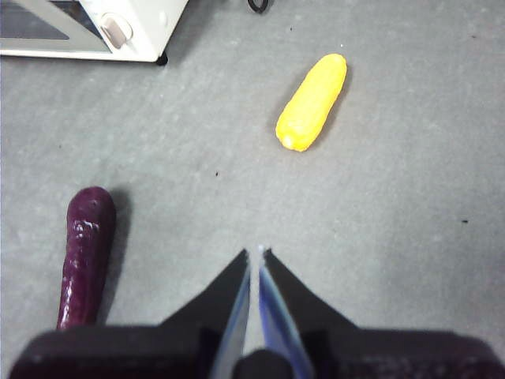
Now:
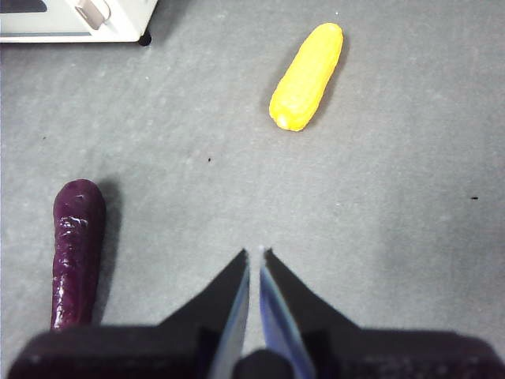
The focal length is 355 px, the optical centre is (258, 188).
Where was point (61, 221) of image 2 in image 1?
[75, 224]
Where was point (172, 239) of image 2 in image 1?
[177, 247]
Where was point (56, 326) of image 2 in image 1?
[62, 325]
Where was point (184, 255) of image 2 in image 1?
[188, 263]
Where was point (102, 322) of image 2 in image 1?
[106, 323]
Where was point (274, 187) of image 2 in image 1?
[277, 202]
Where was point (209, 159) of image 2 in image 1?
[216, 174]
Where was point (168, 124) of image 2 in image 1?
[179, 139]
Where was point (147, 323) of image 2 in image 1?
[149, 323]
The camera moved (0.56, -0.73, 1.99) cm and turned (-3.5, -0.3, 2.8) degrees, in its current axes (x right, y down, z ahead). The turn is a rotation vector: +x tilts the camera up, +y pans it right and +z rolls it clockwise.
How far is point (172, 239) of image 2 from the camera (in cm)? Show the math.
In image 1: (177, 247)
Lens distortion: small
Without the rotation = (177, 247) rotated by (3.5, 0.3, -2.8) degrees = (182, 229)
Parallax in x = 182 − 172 = 10 px
Pixels from centre = 182 − 258 = -76 px
Depth = (focal length × move right − pixels from centre × move ahead) / parallax = (355 × 0.56 − (-76) × 1.99) / 10 = (198.8 − (-151.24)) / 10 = 350.04 / 10 = 35.0 cm
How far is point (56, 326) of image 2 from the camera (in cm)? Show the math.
In image 1: (62, 325)
Lens distortion: small
Without the rotation = (62, 325) rotated by (3.5, 0.3, -2.8) degrees = (75, 309)
Parallax in x = 75 − 56 = 19 px
Pixels from centre = 75 − 258 = -183 px
Depth = (focal length × move right − pixels from centre × move ahead) / parallax = (355 × 0.56 − (-183) × 1.99) / 19 = (198.8 − (-364.17)) / 19 = 562.97 / 19 = 29.6 cm
